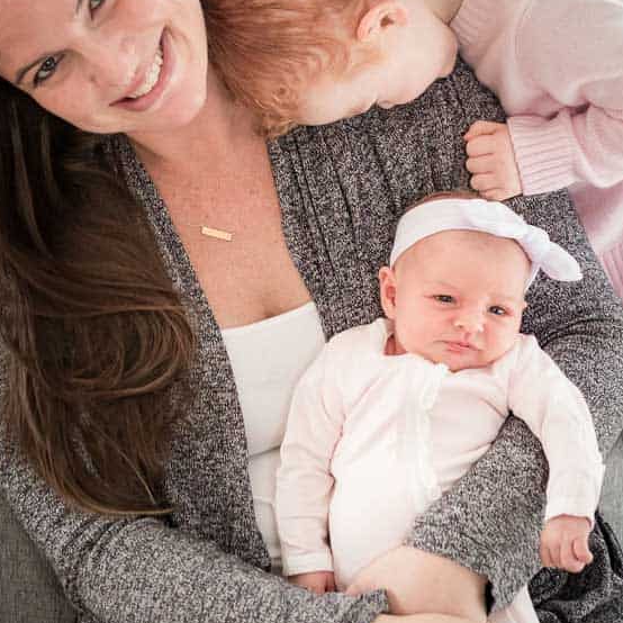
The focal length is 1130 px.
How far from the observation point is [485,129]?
1.29m

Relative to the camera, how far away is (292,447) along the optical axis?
1.23 m

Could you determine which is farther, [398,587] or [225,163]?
[225,163]

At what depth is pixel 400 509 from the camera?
1.16 m

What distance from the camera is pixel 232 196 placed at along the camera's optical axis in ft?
4.27

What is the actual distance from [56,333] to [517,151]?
0.55m

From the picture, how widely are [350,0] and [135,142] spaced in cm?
30

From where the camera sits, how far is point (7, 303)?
3.93ft

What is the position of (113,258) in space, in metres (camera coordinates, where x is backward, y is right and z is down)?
(-1.23, -0.22, -0.06)

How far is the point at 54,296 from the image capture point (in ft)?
3.93

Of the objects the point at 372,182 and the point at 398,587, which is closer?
the point at 398,587

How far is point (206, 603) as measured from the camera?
3.62 feet

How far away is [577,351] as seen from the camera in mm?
1271

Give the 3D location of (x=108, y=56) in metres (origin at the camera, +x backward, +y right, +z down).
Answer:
(-1.09, -0.20, -0.25)

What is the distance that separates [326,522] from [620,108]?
0.56m

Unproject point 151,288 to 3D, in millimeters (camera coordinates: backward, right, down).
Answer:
(-1214, -173, -25)

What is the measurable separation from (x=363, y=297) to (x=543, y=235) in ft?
0.71

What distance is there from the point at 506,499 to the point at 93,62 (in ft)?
1.96

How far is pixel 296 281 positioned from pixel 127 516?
319 mm

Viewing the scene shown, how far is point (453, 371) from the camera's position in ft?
3.97
